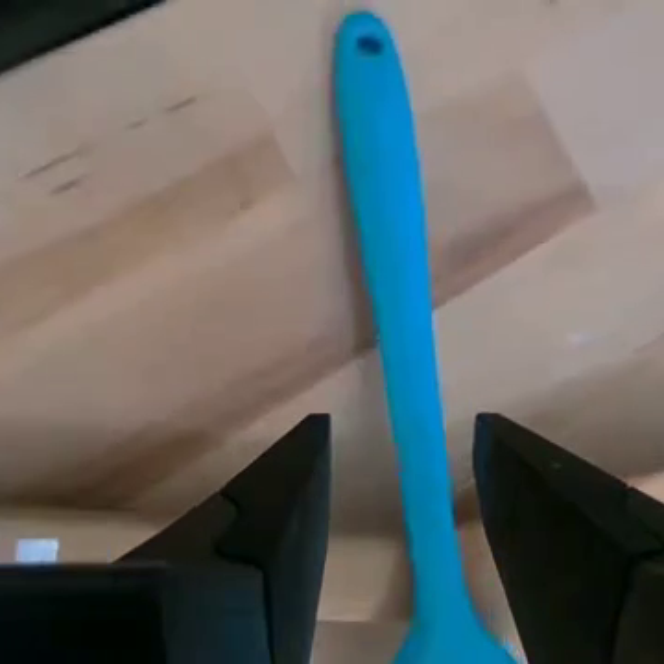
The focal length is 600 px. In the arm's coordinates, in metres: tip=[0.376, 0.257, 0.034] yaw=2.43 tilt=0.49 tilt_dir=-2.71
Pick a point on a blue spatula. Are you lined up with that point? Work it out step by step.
Blue spatula: at (447, 635)
Where the gripper would land: (366, 420)
Error right in the image ≈ 0.014 m
Error up in the image ≈ -0.046 m
Image right, in the arm's axes = (cos(yaw), sin(yaw)) = (cos(2.43), sin(2.43)) = (-0.757, 0.653)
Image up, in the arm's axes = (-sin(yaw), cos(yaw)) = (-0.653, -0.757)
Move = error right × image right + error up × image up = 0.014 × (-0.757, 0.653) + (-0.046) × (-0.653, -0.757) = (0.019, 0.044) m
Goal = tip + move = (0.376, 0.257) + (0.019, 0.044) = (0.395, 0.301) m
Distance to move = √(0.019² + 0.044²) = 0.048 m
Lined up (within 0.02 m)? 0.048 ≥ 0.02, so no
